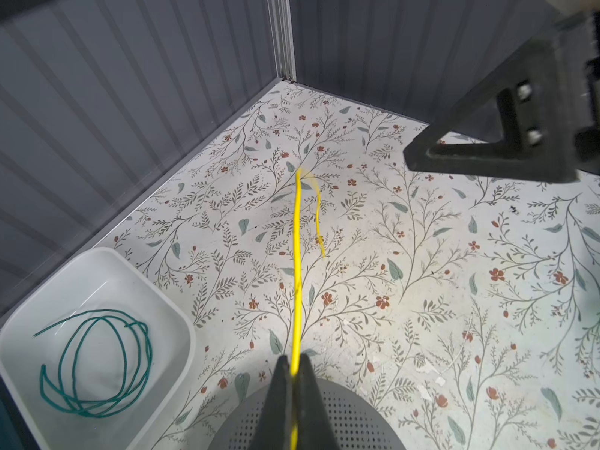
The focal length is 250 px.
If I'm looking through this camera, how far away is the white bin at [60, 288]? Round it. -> 34 centimetres
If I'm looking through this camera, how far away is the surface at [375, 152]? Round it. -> 50 centimetres
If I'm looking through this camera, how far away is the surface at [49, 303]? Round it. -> 33 centimetres
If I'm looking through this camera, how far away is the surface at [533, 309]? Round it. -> 33 centimetres
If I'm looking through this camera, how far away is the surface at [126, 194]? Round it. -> 49 centimetres
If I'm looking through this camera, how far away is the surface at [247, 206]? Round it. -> 46 centimetres
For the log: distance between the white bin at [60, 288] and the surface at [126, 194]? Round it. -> 21 centimetres
